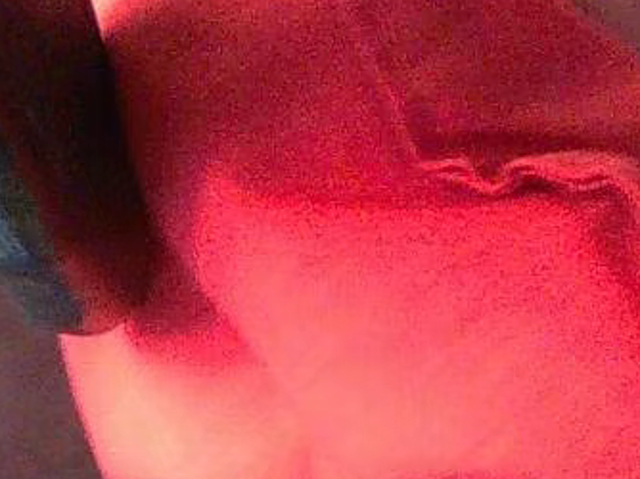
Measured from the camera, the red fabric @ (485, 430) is 6.1 cm away.
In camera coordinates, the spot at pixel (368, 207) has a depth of 6.6 cm.
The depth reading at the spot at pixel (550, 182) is 6.4 cm.
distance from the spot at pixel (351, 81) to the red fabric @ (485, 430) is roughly 3.5 cm
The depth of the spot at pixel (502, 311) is 5.8 cm.
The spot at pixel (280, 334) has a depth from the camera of 6.9 cm.
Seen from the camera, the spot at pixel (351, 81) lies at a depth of 7.4 cm.
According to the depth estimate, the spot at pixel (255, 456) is 8.2 cm from the camera.
